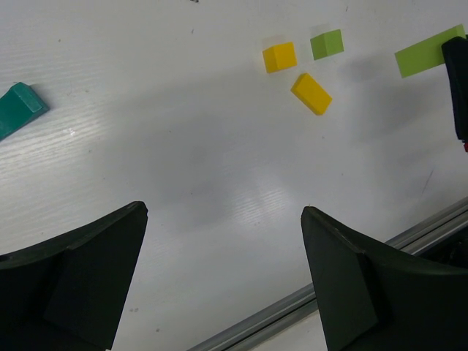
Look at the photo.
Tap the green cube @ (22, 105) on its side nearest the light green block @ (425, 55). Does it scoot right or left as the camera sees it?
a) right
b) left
b) left
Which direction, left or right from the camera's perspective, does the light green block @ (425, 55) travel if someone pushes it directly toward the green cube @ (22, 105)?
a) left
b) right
a) left
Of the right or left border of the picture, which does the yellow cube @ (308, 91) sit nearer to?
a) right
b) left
a) right
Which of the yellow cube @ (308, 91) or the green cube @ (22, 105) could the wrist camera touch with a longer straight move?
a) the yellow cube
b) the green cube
a) the yellow cube
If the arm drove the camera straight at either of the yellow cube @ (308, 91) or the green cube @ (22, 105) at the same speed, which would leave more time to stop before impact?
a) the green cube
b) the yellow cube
b) the yellow cube
